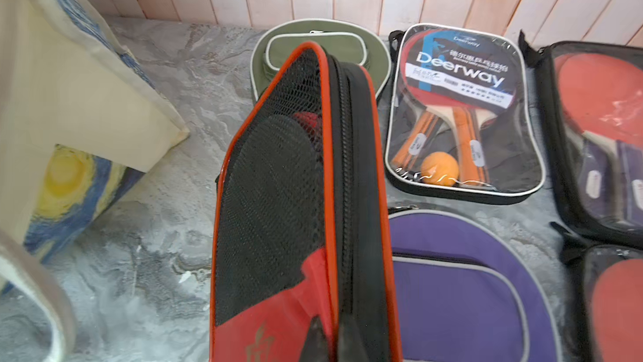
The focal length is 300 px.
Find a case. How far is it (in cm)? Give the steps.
Position in the image: (462, 147)
Opposite edges: (391, 105), (529, 121)
Apparent size = sqrt((529 - 391)**2 + (121 - 105)**2) = 139 px
True size ~ 16.3 cm
Distance = focal length * true size / apparent size = 300 * 16.3 / 139 = 35.2 cm
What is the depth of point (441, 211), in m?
0.315
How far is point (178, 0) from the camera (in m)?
0.522
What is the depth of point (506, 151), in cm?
32.5
